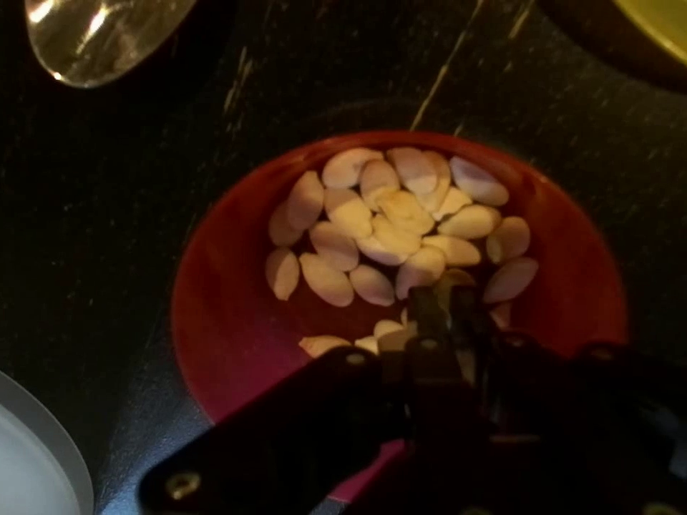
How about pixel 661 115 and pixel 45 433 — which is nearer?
pixel 661 115

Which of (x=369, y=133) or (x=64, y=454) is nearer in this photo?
(x=369, y=133)

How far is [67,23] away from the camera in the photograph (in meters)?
0.13

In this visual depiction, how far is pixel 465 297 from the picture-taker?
0.16 m

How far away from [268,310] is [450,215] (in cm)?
6.7

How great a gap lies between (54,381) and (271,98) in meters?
0.15

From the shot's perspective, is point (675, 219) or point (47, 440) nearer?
point (675, 219)

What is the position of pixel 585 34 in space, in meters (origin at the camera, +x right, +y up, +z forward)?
(0.066, 0.061, 0.143)

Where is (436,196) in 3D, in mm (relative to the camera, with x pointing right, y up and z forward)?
(28, 18, 155)

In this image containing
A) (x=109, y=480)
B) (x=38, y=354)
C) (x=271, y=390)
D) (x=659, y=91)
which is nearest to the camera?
(x=271, y=390)

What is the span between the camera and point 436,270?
0.16 metres

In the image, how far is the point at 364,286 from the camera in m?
0.17

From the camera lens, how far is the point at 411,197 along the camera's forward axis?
0.16m

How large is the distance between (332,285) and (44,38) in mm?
103

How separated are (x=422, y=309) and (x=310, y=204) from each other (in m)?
0.05

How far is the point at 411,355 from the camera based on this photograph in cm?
12.3

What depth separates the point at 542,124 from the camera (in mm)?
155

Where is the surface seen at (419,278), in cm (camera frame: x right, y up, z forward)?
(2.4, -0.7, 16.4)

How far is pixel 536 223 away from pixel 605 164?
0.093 ft

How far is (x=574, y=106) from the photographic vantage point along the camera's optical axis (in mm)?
152

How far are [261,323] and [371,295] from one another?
38 mm

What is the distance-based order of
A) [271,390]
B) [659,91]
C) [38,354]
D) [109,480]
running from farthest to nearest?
[109,480] > [38,354] > [659,91] > [271,390]

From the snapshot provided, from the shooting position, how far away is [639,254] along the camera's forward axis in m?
0.17
